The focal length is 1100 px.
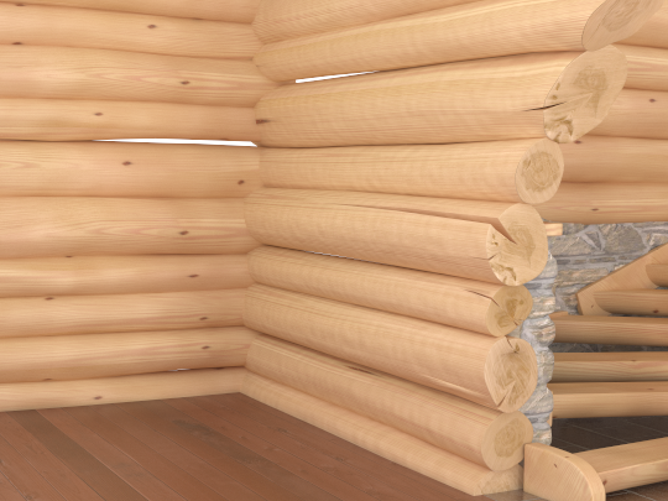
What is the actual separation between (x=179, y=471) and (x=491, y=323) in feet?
6.64

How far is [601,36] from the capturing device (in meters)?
5.49

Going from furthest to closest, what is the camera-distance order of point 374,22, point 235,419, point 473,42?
point 235,419 > point 374,22 > point 473,42

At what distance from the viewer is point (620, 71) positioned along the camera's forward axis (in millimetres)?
5839

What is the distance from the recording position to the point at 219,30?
27.7ft

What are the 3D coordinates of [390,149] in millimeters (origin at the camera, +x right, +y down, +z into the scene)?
(367, -665, 7194)

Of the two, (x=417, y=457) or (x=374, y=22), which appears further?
(x=374, y=22)

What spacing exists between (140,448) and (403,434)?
1.67m

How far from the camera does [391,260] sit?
22.9 ft

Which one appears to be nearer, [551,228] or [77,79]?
[551,228]

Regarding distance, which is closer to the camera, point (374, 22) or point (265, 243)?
point (374, 22)

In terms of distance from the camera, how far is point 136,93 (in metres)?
8.16

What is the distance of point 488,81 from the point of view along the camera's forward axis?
618 centimetres

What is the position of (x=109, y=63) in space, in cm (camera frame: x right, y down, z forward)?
(-166, -138, 800)

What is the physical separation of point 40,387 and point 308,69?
305 cm

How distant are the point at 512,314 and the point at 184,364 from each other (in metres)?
3.26

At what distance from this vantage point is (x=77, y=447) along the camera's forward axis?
695 cm

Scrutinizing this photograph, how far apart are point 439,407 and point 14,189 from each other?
11.4 ft

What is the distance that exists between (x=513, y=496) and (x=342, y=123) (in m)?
2.77

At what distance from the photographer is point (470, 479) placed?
622 centimetres

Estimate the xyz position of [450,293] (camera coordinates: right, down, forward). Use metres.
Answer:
(0.67, 0.25, 6.39)

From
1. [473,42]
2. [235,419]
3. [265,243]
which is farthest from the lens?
[265,243]

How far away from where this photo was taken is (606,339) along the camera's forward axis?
25.6ft
